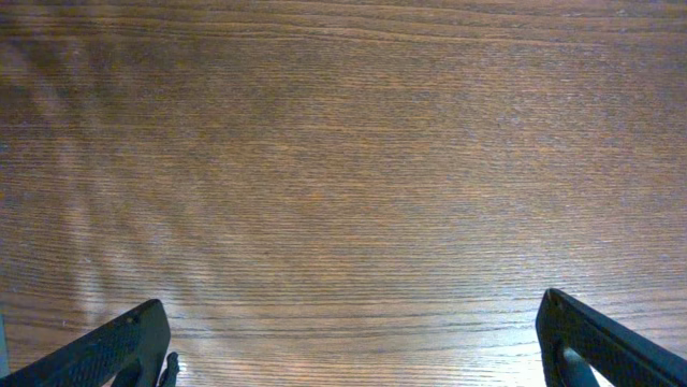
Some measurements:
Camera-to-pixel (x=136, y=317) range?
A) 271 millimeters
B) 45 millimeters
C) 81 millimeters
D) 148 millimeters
C

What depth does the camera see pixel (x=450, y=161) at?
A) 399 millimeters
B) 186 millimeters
B

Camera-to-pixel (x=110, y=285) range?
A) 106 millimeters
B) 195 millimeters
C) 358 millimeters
B

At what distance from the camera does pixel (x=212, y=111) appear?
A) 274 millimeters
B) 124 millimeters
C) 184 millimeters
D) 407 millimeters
C

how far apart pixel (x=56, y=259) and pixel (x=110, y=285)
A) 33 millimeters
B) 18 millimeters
A

